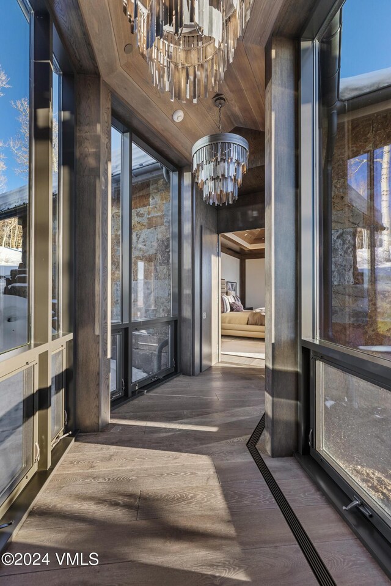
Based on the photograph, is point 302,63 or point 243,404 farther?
point 243,404

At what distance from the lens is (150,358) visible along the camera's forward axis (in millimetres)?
3627

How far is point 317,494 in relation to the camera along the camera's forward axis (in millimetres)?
1635

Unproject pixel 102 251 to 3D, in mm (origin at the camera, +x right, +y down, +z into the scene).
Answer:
(-785, -353, 2420)

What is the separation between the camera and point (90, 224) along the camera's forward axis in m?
2.38

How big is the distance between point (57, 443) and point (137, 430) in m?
0.60

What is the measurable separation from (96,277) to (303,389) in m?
1.80

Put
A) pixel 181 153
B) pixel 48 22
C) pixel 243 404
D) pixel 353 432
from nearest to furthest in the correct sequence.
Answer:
pixel 353 432 < pixel 48 22 < pixel 243 404 < pixel 181 153

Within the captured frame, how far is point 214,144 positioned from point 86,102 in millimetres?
1131

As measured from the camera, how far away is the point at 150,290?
3.63 metres

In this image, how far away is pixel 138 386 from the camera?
134 inches

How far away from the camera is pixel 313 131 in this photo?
203cm

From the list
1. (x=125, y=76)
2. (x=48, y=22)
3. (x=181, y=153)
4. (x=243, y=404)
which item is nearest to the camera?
(x=48, y=22)

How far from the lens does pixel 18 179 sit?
65.0 inches

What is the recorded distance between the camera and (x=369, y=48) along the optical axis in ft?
5.04

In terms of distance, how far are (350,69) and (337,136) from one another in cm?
36

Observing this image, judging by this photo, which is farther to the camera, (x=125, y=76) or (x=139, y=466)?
(x=125, y=76)

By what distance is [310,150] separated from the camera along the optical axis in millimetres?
2033

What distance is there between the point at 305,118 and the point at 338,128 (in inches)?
12.3

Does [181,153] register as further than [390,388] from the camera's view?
Yes

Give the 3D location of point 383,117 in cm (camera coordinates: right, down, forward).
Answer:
(94, -87, 143)

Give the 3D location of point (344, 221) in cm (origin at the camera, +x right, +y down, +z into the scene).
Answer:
(91, -43, 174)

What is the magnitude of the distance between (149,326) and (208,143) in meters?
2.10
